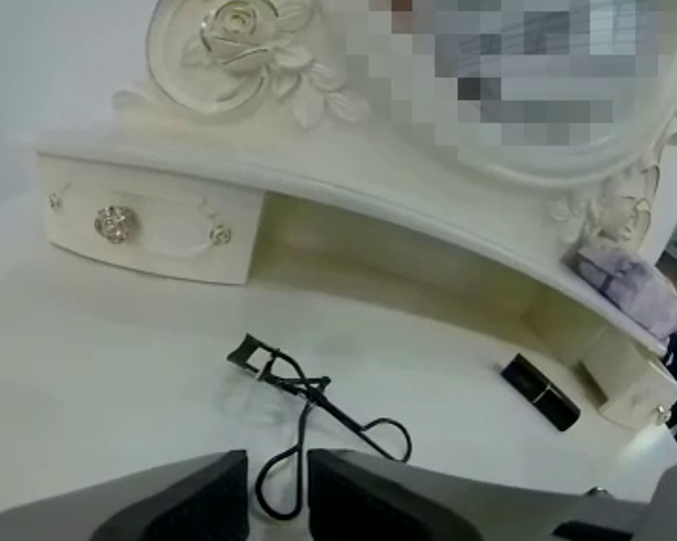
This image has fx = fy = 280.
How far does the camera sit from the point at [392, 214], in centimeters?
About 17.8 centimeters from the camera.
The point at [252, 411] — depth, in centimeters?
It's about 11.9 centimeters away.
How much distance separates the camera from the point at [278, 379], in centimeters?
12.8 centimeters from the camera.
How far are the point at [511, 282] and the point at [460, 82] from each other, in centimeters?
About 23.0 centimeters.
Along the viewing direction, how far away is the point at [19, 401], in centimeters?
The camera is 6.8 centimeters from the point at [19, 401].
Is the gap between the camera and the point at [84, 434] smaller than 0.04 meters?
No
